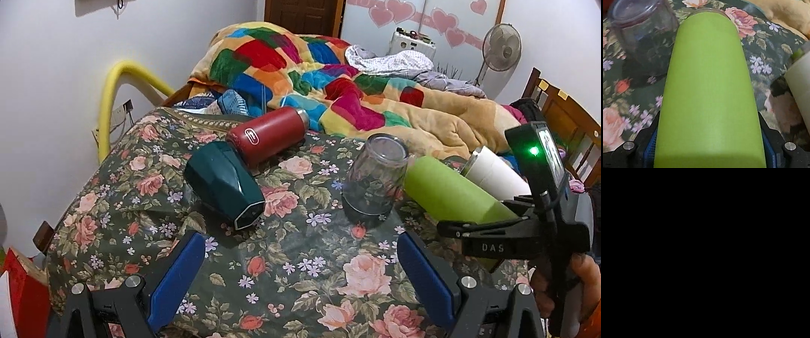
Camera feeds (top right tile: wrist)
The depth at the green cup at (709,101) is 7.8 centimeters.
In camera coordinates, the spot at (775,51) has a depth of 17.8 centimeters.
Measured from the camera, the spot at (805,153) is 6.5 centimeters away.
The spot at (626,151) sits 7.2 centimeters from the camera.
The vector from the spot at (805,153) to the green cup at (709,101) has a length of 5.9 centimeters.
Measured from the camera, the spot at (615,91) is 17.1 centimeters away.
